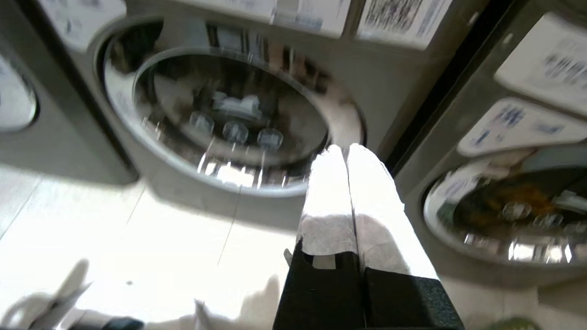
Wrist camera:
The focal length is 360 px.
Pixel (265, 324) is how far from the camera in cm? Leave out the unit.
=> 112.9
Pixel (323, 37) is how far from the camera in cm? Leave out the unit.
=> 51.0
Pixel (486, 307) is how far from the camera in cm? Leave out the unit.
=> 120.7
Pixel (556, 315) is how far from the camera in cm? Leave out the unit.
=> 121.3
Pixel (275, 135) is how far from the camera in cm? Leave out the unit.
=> 78.2
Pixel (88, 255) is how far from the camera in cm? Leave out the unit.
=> 118.9
